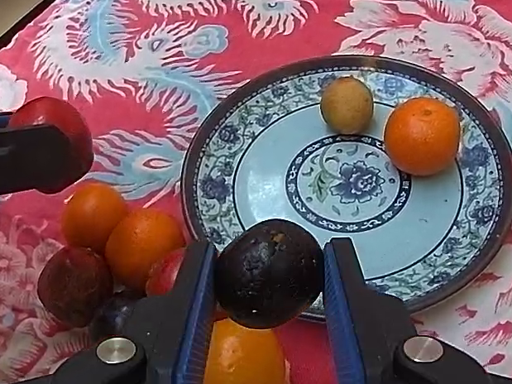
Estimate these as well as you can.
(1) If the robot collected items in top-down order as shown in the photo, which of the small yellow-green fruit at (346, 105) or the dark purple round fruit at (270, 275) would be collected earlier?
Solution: the small yellow-green fruit
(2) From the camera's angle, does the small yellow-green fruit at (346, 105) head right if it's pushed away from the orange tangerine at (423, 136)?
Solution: no
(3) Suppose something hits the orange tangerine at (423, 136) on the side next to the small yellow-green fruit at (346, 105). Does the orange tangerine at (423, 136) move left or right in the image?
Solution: right
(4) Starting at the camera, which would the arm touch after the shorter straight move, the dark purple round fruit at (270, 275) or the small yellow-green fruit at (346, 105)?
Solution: the dark purple round fruit
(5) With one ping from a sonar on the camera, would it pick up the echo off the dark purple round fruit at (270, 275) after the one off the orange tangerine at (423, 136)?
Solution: no
